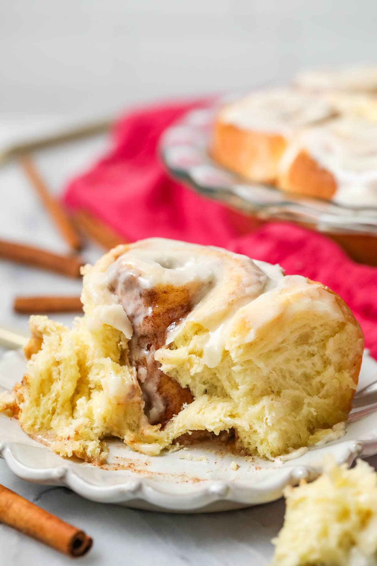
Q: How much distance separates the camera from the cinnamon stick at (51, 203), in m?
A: 0.684 metres
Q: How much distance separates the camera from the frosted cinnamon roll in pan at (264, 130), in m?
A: 0.619 metres
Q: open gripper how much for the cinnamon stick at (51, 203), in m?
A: 0.009 metres
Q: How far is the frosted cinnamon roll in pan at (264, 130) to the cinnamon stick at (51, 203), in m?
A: 0.159 metres
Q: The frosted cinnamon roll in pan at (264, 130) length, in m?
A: 0.075 metres
